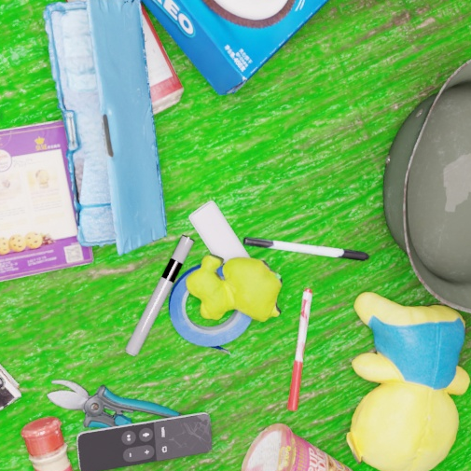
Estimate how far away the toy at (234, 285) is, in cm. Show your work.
Edges: (186, 286), (281, 286)
True size ≈ 10.0 cm
Size in the image = 281 − 186 = 95 px
Focal length ≈ 860 px
Depth = focal length × true size ÷ size in the image = 860 × 10.0 ÷ 95 = 90.5 cm
